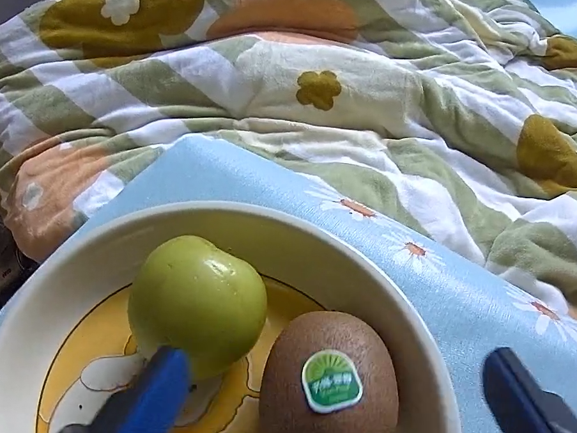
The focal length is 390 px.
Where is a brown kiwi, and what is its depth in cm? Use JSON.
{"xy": [329, 407], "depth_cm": 11.8}
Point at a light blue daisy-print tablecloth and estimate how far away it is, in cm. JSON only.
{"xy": [515, 314], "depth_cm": 18.8}
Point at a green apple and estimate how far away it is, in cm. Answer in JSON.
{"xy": [197, 299], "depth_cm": 12.7}
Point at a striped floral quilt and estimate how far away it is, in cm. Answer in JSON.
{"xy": [331, 78], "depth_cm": 53.3}
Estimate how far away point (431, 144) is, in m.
0.516
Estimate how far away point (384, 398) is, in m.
0.126
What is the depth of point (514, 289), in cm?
21.9
